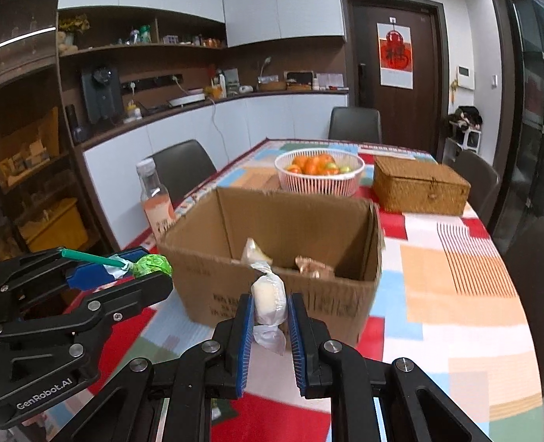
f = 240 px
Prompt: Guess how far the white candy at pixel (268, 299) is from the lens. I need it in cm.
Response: 11.8 centimetres

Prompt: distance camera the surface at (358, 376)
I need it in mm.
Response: 60 millimetres

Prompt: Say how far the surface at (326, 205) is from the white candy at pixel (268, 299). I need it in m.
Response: 0.211 metres

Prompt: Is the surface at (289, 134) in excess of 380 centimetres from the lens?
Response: No

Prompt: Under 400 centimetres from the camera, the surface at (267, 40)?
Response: Yes

